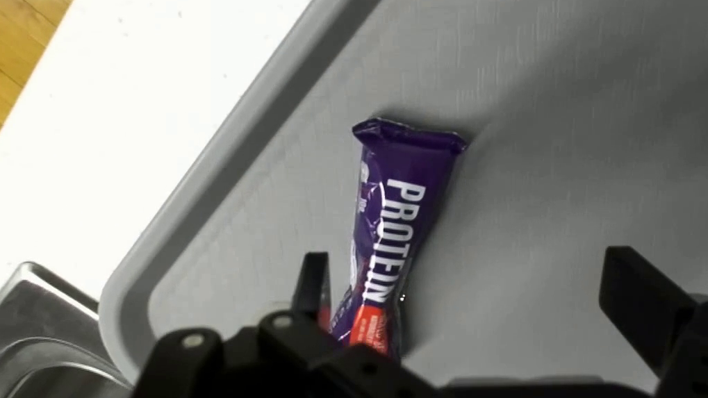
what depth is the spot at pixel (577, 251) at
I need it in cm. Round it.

~24 centimetres

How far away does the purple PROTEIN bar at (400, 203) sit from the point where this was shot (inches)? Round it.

~9 inches

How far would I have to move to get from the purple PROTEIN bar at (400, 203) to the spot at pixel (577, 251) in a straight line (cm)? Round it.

~9 centimetres

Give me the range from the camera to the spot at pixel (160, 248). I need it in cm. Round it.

~26 centimetres

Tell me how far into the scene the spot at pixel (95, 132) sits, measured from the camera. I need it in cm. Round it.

~26 centimetres

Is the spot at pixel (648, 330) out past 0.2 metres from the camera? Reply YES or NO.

NO

